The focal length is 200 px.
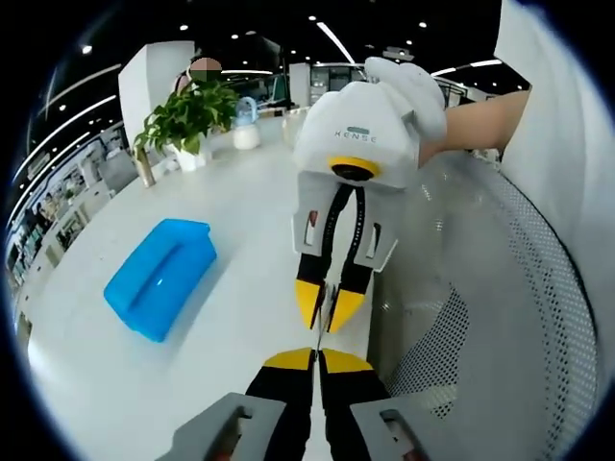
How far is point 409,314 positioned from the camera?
0.202 metres

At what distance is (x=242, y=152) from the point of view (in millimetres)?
648

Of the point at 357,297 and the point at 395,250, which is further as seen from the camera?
the point at 395,250

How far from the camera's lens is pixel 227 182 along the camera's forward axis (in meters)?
0.457

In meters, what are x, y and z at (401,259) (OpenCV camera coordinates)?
(0.111, 0.014, 0.256)

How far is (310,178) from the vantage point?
0.147 m

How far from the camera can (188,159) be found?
552mm

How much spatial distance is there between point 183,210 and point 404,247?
1.474 feet

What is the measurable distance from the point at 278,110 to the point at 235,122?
1.802m

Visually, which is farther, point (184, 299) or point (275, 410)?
point (184, 299)

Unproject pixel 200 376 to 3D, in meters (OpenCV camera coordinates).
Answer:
(-0.121, 0.130, 0.151)

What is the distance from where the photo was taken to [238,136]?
61.6cm

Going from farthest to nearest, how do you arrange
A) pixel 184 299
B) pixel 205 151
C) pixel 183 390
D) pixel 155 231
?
pixel 205 151, pixel 155 231, pixel 184 299, pixel 183 390

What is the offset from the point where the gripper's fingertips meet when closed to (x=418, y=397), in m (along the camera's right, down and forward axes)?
(0.033, -0.005, -0.064)

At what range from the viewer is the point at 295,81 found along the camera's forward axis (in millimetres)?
4313

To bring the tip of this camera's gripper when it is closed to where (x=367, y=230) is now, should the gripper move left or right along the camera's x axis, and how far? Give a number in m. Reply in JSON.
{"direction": "right", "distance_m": 0.034}

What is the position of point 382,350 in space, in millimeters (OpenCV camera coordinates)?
(66, 104, 182)

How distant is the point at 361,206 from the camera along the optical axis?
0.486 feet

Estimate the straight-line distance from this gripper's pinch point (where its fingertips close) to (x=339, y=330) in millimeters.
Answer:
82

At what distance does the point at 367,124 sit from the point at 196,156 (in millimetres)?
699

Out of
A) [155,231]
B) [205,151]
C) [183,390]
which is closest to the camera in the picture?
[183,390]

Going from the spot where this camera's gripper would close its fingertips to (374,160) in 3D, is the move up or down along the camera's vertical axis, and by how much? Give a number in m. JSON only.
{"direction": "up", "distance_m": 0.100}

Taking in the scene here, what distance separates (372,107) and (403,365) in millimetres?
211

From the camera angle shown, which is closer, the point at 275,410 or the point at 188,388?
the point at 275,410

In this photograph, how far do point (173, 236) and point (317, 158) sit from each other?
26.6 cm

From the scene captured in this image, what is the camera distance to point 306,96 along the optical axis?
461.8cm

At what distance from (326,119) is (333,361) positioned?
118 mm
